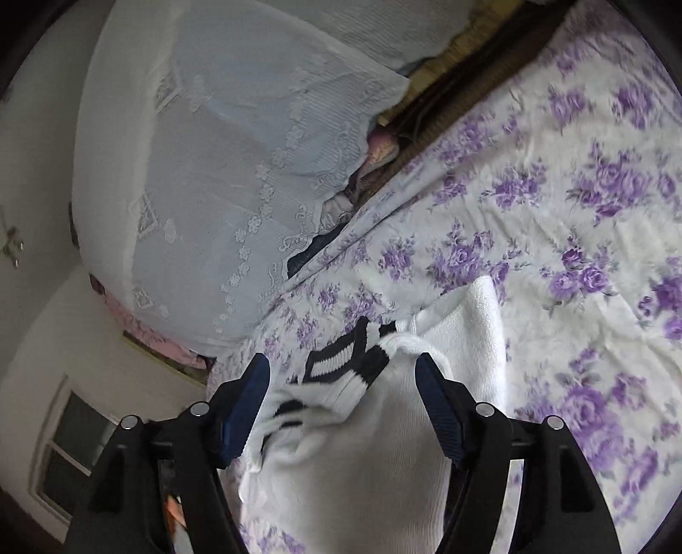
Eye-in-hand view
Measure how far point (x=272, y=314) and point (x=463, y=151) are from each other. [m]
0.616 m
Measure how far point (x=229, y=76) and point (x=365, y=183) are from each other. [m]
0.383 m
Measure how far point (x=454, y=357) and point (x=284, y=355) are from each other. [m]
0.415 m
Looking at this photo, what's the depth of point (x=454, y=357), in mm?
169 mm
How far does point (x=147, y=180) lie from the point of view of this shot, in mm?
582 mm
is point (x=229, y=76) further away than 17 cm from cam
Yes
